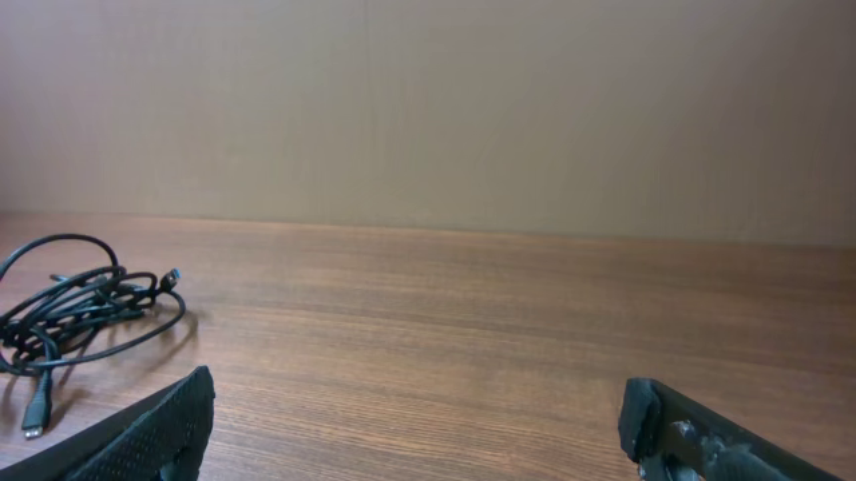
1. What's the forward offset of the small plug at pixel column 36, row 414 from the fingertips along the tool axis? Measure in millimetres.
169
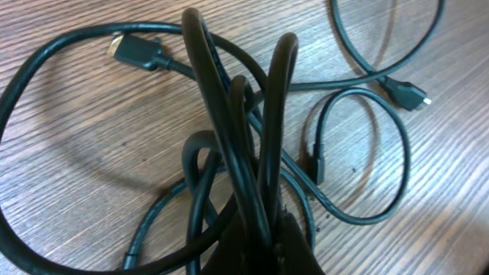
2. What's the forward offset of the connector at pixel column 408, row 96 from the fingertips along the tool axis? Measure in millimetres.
159
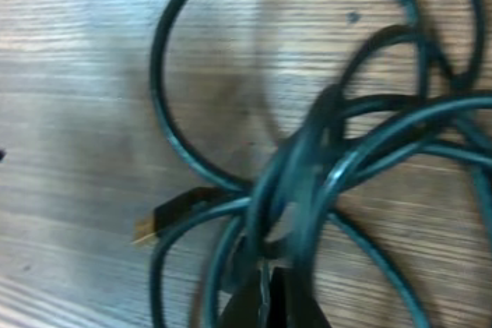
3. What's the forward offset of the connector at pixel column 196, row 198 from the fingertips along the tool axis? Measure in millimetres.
99
